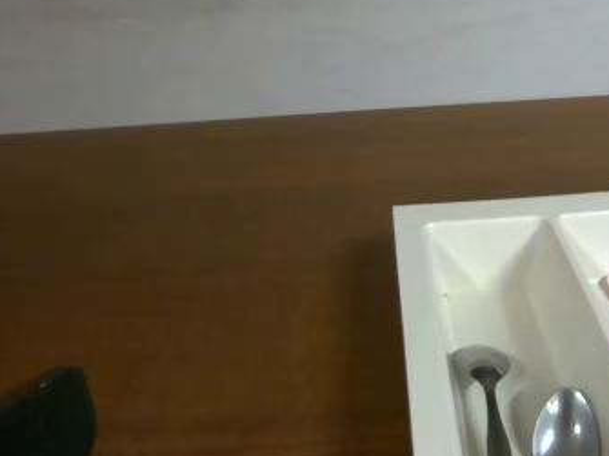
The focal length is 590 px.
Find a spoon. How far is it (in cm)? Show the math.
Location: (566, 436)
Edge pixels: (533, 448), (599, 448)
Span in the image = 599 − 533 = 66 px
Actual span ≈ 2.8 cm
Distance = focal length × actual span ÷ span in the image = 590 × 2.8 ÷ 66 = 25.0 cm
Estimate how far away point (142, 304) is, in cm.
37.8
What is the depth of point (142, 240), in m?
0.440
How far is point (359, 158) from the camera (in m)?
0.527
